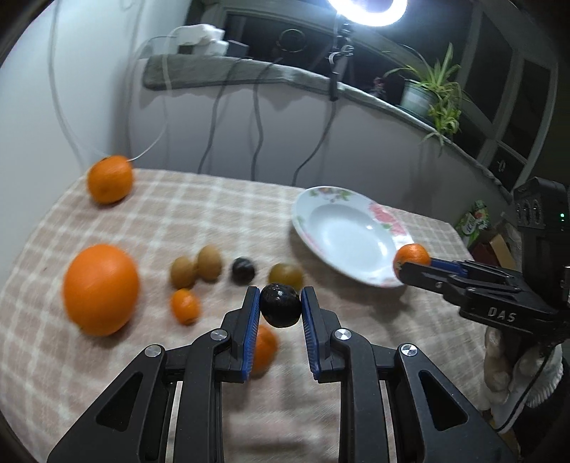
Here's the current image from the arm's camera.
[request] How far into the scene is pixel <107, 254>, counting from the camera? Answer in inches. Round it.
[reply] Roughly 5 in.
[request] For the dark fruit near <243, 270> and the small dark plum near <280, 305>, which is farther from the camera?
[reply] The dark fruit lies farther out.
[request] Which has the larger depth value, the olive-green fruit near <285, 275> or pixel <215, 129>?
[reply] Pixel <215, 129>, I'd say.
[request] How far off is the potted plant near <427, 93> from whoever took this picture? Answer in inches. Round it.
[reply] It's about 16 in away.
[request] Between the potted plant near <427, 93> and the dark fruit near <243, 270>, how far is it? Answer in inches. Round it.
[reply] I get 26 in.
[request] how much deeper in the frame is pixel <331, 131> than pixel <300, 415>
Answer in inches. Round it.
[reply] That's about 13 in.
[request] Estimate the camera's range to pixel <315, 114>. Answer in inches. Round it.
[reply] 17 in or so.
